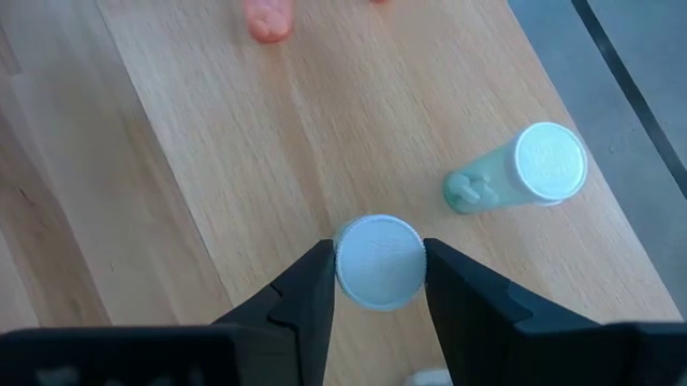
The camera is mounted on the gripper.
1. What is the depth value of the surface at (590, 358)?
The surface at (590, 358) sits 4.2 cm from the camera.
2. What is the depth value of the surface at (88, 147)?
The surface at (88, 147) sits 28.3 cm from the camera.
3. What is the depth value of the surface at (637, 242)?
The surface at (637, 242) sits 18.0 cm from the camera.
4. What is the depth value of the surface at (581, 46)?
The surface at (581, 46) sits 143.0 cm from the camera.
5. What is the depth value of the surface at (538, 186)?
The surface at (538, 186) sits 10.8 cm from the camera.
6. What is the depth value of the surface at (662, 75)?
The surface at (662, 75) sits 147.0 cm from the camera.
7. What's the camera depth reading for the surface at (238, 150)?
The range from the camera to the surface at (238, 150) is 15.7 cm.
